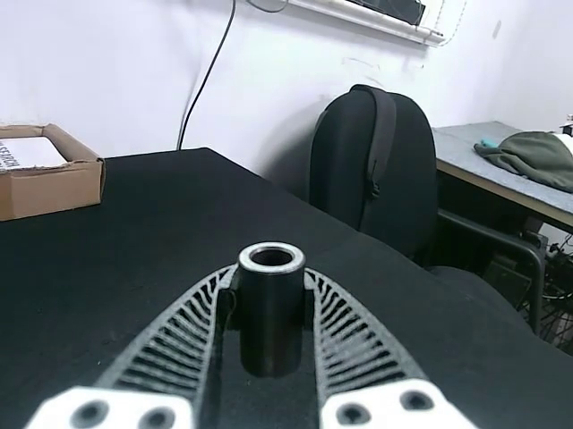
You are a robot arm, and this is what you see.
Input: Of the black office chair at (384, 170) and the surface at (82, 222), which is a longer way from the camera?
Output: black office chair at (384, 170)
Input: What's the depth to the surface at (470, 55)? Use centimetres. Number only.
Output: 197.9
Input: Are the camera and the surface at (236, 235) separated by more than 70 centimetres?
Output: no
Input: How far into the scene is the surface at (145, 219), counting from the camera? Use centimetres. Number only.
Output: 44.2
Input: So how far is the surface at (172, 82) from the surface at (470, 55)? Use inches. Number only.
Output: 71.0
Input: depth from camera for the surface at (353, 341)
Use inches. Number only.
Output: 3.8
